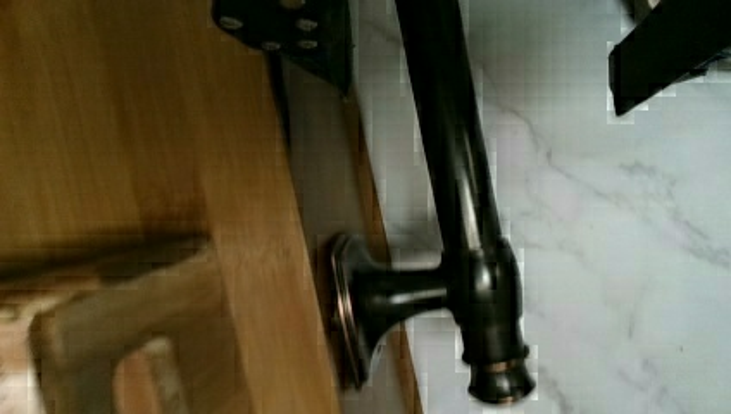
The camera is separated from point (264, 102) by 15.0 centimetres.
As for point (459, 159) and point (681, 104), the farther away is point (681, 104).
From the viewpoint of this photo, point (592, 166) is 25.5 centimetres away.
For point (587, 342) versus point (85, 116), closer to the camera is point (85, 116).
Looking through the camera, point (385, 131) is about 27.1 centimetres away.
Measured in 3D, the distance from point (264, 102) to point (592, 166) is 17.2 centimetres.
